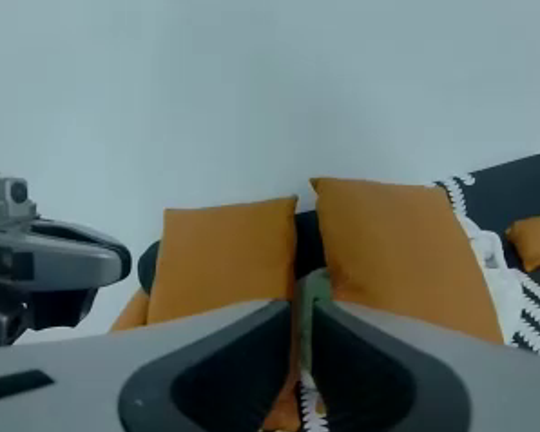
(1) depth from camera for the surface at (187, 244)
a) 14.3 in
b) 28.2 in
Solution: b
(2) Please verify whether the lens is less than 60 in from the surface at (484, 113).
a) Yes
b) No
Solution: a
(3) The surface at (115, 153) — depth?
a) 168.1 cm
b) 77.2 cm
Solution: b
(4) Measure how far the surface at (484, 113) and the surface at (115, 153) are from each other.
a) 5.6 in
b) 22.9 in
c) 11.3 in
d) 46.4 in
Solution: d
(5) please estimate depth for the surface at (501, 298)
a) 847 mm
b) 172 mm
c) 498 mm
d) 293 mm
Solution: c
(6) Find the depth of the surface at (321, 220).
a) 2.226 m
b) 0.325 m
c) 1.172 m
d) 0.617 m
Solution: d
